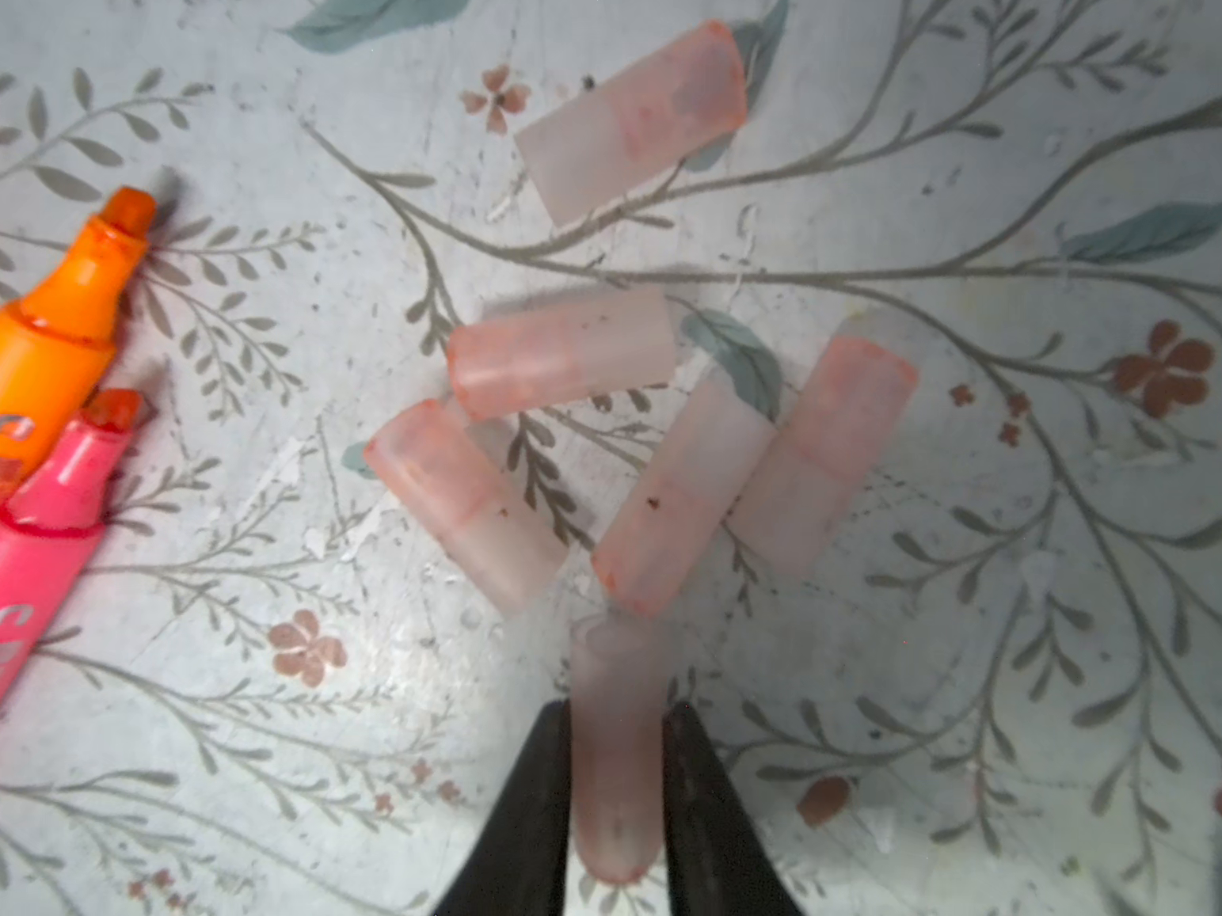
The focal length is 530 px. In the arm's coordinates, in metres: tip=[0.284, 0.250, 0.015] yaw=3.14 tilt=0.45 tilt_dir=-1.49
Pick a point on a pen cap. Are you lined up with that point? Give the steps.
Pen cap: at (671, 102)
Where the gripper would land: (627, 736)
Error right in the image ≈ 0.007 m
Error up in the image ≈ 0.098 m
Image right, in the arm's axes = (cos(yaw), sin(yaw)) = (cos(3.14), sin(3.14)) = (-1.000, 0.002)
Image up, in the arm's axes = (-sin(yaw), cos(yaw)) = (-0.002, -1.000)
Move = error right · image right + error up · image up = 0.007 · (-1.000, 0.002) + 0.098 · (-0.002, -1.000) = (-0.007, -0.098) m
Goal = tip + move = (0.284, 0.250) + (-0.007, -0.098) = (0.277, 0.152) m
Distance to move = √((-0.007)² + (-0.098)²) = 0.098 m
Lined up (within 0.02 m)? 0.098 ≥ 0.02, so no
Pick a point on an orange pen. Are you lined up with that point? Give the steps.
Orange pen: at (43, 353)
Where the gripper would land: (627, 736)
Error right in the image ≈ -0.096 m
Error up in the image ≈ 0.062 m
Image right, in the arm's axes = (cos(yaw), sin(yaw)) = (cos(3.14), sin(3.14)) = (-1.000, 0.002)
Image up, in the arm's axes = (-sin(yaw), cos(yaw)) = (-0.002, -1.000)
Move = error right · image right + error up · image up = -0.096 · (-1.000, 0.002) + 0.062 · (-0.002, -1.000) = (0.096, -0.062) m
Goal = tip + move = (0.284, 0.250) + (0.096, -0.062) = (0.380, 0.188) m
Distance to move = √(0.096² + (-0.062)²) = 0.114 m
Lined up (within 0.02 m)? 0.114 ≥ 0.02, so no
